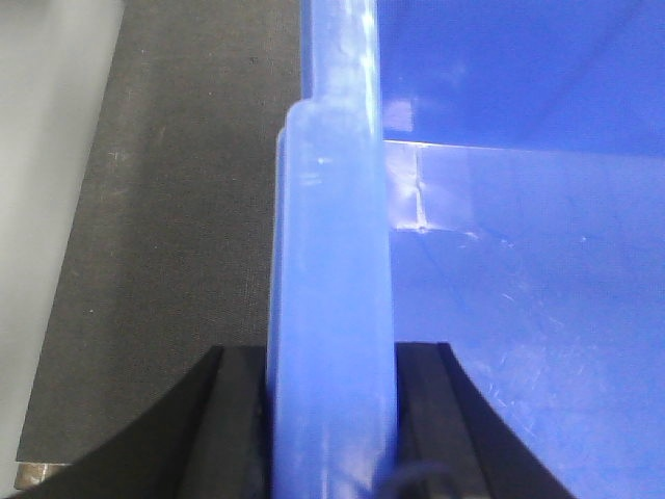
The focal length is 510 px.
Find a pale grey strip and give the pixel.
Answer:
(42, 208)

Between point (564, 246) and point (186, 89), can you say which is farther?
point (186, 89)

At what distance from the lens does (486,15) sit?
0.224m

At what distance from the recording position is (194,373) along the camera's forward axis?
0.093m

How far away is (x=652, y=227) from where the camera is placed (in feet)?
1.033

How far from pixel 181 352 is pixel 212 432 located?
34.9 cm

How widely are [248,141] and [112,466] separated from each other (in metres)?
0.449

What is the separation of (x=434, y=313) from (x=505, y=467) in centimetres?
21.8

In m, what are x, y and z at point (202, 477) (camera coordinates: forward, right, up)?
(0.070, -0.016, -0.034)

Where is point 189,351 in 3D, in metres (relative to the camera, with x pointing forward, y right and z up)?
(0.410, -0.103, -0.100)

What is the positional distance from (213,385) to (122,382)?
0.343 metres

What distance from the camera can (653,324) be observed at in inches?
11.56

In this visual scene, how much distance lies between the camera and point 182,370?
40.2cm

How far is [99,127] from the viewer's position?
1.680 feet

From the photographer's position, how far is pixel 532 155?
324 millimetres

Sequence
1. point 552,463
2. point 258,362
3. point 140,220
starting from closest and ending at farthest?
point 258,362
point 552,463
point 140,220

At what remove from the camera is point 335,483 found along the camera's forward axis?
8.0 centimetres

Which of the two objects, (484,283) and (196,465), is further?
(484,283)
